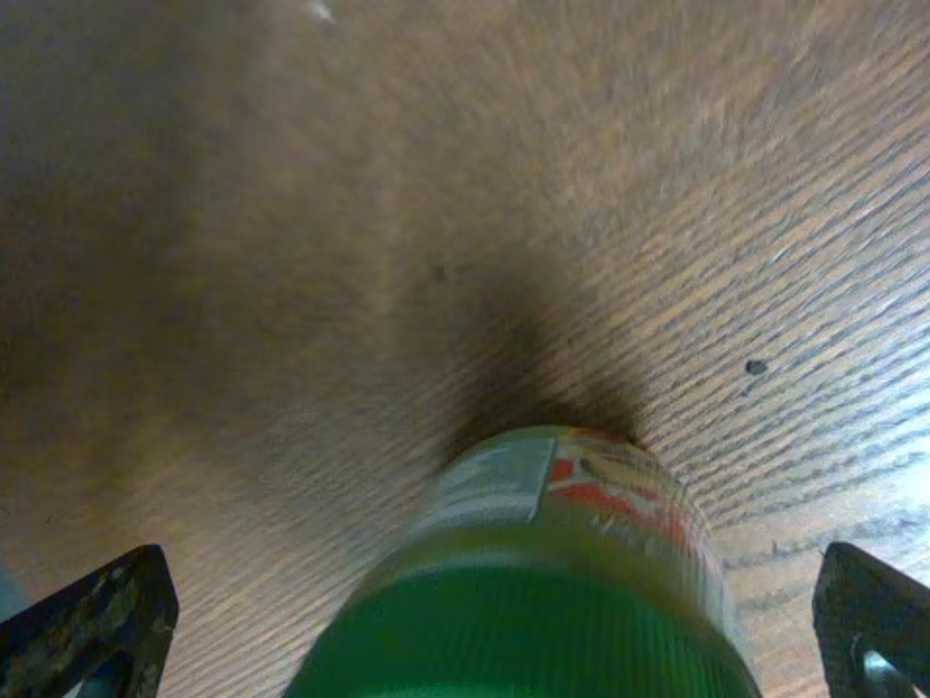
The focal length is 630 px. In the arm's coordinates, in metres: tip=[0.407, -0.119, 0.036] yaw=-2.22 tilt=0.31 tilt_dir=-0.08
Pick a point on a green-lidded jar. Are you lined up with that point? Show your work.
Green-lidded jar: at (547, 592)
Spot straight below the gripper: (536, 467)
Offset right in the picture ~ 0.009 m
Offset up in the picture ~ 0.009 m (measured in the arm's xy plane; from this camera angle, the point appears below the landing spot)
Picture right, in the arm's axes = (cos(yaw), sin(yaw)) = (cos(-2.22), sin(-2.22)) = (-0.605, -0.797)
Picture up, in the arm's axes = (-sin(yaw), cos(yaw)) = (0.797, -0.605)
Move = offset right * picture right + offset up * picture up = 0.009 * (-0.605, -0.797) + 0.009 * (0.797, -0.605) = (0.002, -0.013) m
New position = tip + move = (0.407, -0.119) + (0.002, -0.013) = (0.409, -0.132) m
Distance to move = sqrt(0.002**2 + (-0.013)**2) = 0.013 m
Lined up (within 0.02 m)? 0.013 < 0.02, so yes
